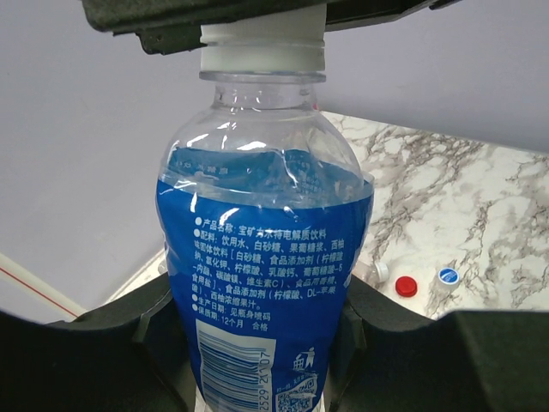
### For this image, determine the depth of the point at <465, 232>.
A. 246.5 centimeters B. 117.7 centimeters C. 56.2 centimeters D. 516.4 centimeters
C

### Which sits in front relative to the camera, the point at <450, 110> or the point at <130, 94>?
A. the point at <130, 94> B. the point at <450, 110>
A

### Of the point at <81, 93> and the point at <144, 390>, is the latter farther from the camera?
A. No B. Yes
A

